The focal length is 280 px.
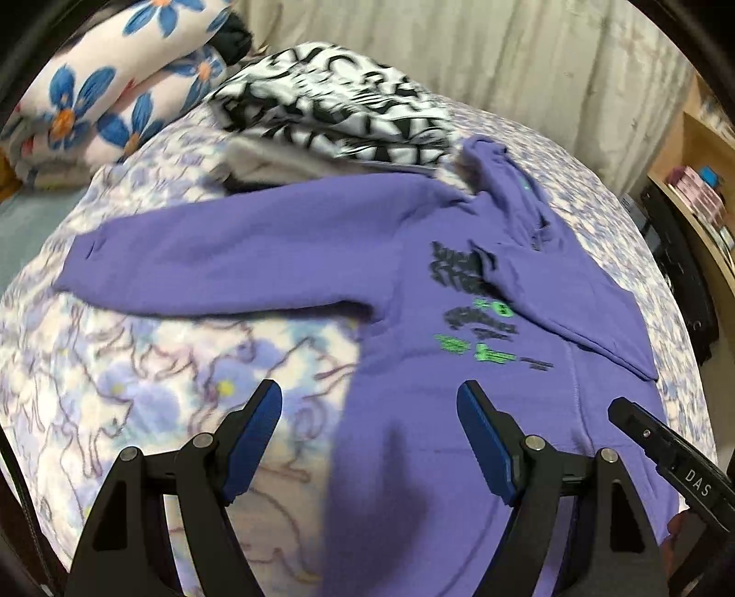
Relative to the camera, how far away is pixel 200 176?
32.8 centimetres

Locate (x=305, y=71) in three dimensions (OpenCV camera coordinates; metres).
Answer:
(-0.078, -0.309, 0.260)

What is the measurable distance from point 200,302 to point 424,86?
1.330 meters

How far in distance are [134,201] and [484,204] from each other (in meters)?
0.519

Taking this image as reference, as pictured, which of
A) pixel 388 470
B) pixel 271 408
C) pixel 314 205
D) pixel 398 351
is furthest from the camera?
pixel 314 205

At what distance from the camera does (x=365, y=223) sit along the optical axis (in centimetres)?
28.9

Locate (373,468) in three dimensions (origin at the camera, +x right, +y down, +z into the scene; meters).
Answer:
(0.005, 0.102, 0.165)

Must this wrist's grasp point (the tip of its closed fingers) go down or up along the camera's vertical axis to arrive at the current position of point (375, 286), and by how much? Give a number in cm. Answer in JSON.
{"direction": "up", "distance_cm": 5.6}

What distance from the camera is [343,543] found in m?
0.133

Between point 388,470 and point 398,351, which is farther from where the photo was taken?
point 398,351

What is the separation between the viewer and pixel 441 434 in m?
0.189

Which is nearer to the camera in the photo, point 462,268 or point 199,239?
point 199,239

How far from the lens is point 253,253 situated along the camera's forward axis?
9.69 inches

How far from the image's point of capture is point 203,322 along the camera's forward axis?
21.0 centimetres

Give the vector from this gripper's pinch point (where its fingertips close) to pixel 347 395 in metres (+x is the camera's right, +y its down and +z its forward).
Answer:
(-0.013, 0.024, 0.065)

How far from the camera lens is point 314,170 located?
0.298 m

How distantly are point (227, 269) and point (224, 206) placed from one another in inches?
3.42

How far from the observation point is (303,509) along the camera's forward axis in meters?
0.146

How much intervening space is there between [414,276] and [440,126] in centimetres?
17.6

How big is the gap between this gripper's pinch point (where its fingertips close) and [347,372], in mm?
88

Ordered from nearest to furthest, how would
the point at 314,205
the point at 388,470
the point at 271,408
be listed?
the point at 271,408 < the point at 388,470 < the point at 314,205

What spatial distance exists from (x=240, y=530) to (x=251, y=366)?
0.401 ft

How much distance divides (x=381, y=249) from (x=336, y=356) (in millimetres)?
124

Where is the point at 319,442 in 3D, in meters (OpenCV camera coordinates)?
(-0.032, 0.090, 0.179)

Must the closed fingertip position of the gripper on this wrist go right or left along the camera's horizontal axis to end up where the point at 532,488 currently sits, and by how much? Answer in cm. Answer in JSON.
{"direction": "right", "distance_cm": 4.1}

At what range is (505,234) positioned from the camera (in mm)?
367
